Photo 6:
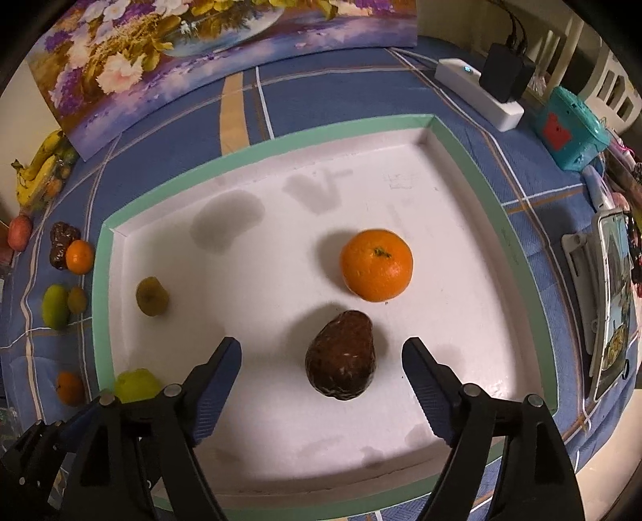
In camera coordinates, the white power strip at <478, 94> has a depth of 0.173 m.
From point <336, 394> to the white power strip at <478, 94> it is 0.311 m.
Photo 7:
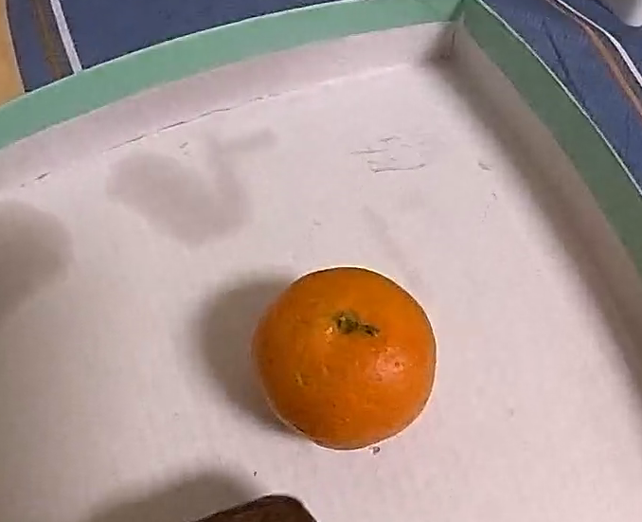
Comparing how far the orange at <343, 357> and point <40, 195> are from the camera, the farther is point <40, 195>.
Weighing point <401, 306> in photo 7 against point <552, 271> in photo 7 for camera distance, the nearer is point <401, 306> in photo 7.
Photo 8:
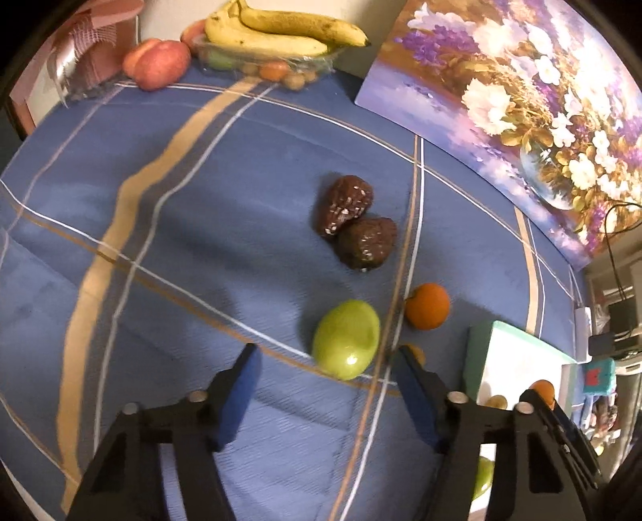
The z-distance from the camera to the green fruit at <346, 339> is 0.134 m.
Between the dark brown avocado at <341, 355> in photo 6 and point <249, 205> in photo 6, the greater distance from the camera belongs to point <249, 205> in photo 6.
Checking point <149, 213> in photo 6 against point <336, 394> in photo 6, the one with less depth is point <336, 394> in photo 6.
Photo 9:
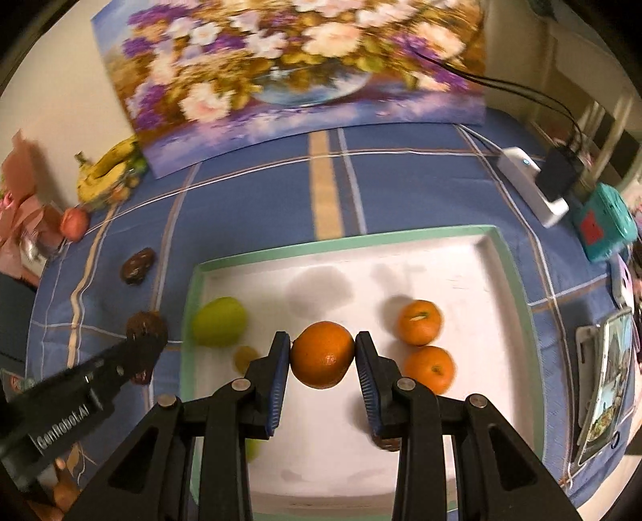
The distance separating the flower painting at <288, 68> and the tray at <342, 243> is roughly 0.263 m.
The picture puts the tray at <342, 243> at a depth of 0.206 m.
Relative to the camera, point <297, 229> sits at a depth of 0.244 m.
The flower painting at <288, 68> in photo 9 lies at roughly 0.244 m from the camera.
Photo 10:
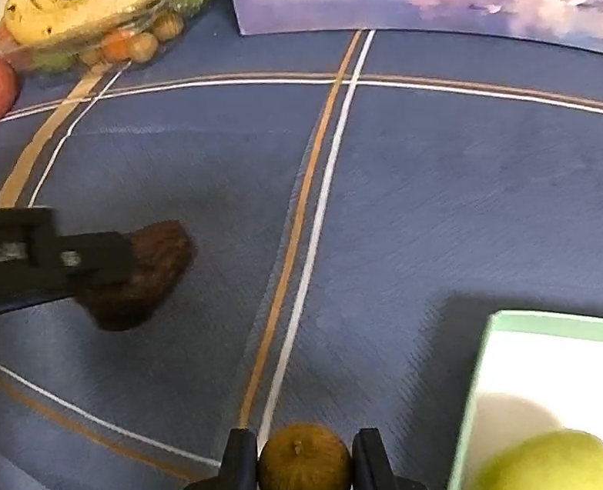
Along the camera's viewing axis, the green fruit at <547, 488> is 0.110 m out.
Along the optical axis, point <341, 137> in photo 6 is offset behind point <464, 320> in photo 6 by 0.026 m.
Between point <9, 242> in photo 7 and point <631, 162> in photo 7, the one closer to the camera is point <9, 242> in photo 7.
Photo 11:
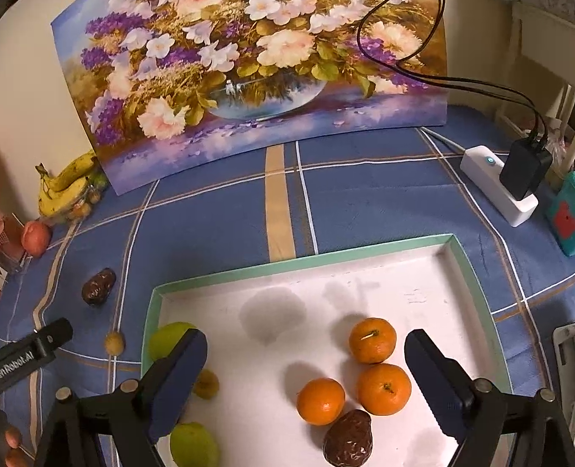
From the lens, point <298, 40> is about 0.275 m away.
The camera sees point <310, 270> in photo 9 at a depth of 0.225 m.
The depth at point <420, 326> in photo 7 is 0.116 m.
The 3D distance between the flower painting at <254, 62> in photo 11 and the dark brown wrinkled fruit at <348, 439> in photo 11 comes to 0.411 m.
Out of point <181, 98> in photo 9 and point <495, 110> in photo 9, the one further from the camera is point <495, 110> in photo 9.
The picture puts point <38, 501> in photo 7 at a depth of 0.119 m.
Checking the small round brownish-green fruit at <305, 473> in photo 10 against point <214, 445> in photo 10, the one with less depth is the small round brownish-green fruit at <305, 473> in photo 10.
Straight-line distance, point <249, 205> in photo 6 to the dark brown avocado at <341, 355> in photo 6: 0.121 m.
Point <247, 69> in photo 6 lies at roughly 0.240 m from the camera.
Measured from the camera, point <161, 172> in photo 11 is 0.391 m away.
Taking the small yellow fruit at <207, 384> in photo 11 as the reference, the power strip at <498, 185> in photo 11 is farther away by 0.054 m.
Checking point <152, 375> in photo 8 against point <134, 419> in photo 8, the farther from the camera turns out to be point <152, 375> in photo 8.
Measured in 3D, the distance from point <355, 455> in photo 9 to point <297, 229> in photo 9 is 0.213 m.
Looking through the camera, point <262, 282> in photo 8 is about 0.161 m away.
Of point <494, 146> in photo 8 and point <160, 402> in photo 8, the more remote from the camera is point <494, 146> in photo 8.
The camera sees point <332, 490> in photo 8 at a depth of 0.132 m.
